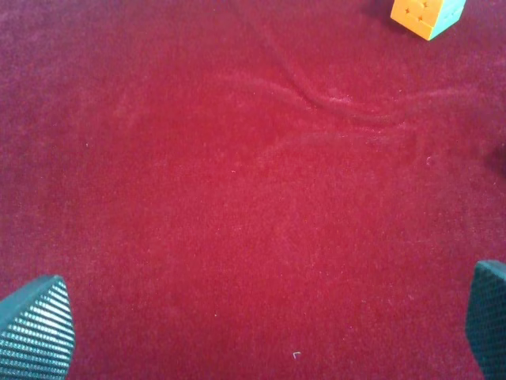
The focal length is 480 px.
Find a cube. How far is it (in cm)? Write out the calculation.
Pixel: (427, 15)
Endpoints: (394, 20), (457, 20)
Apparent size = 457 - 394 = 63 px
Actual size ~ 7.1 cm
Depth = focal length * actual size / apparent size = 480 * 7.1 / 63 = 54.1 cm
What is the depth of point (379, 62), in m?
0.53
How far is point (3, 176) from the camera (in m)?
0.44
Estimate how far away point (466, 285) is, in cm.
38.7
